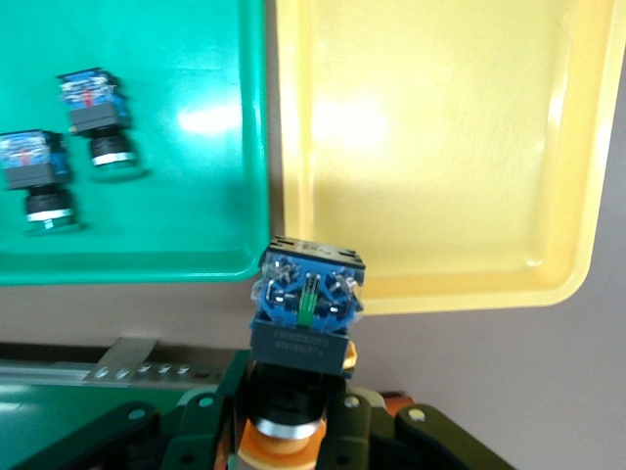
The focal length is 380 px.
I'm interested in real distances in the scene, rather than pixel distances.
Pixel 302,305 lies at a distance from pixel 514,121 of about 29 cm.
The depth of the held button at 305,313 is 13 cm.
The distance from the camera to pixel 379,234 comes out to 34 cm.
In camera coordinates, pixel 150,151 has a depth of 31 cm.
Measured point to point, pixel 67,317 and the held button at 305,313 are 30 cm apart.
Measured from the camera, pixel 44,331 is 33 cm away.
